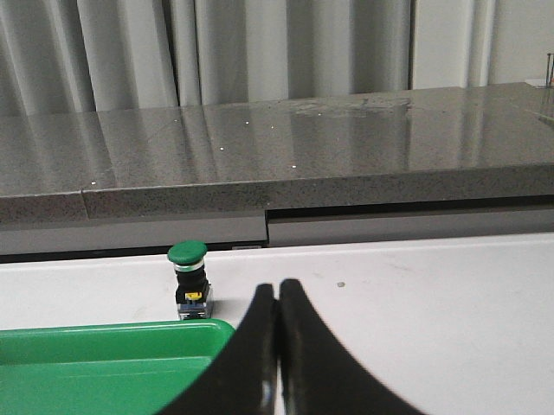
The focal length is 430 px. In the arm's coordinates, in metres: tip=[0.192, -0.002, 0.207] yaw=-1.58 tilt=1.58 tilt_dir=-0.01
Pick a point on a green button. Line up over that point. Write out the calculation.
Green button: at (189, 279)
Going straight down, the gripper lands: below the picture
Error right in the picture ~ -0.100 m
Error up in the picture ~ 0.262 m
Picture right, in the arm's axes = (cos(yaw), sin(yaw)) = (cos(-1.58), sin(-1.58)) = (-0.009, -1.000)
Picture up, in the arm's axes = (-sin(yaw), cos(yaw)) = (1.000, -0.009)
Move = error right * picture right + error up * picture up = -0.100 * (-0.009, -1.000) + 0.262 * (1.000, -0.009) = (0.263, 0.098) m
New position = tip + move = (0.192, -0.002) + (0.263, 0.098) = (0.455, 0.096) m
Distance to move = sqrt(0.263**2 + 0.098**2) = 0.281 m
Already lined up (within 0.02 m)? 0.281 >= 0.02, so no
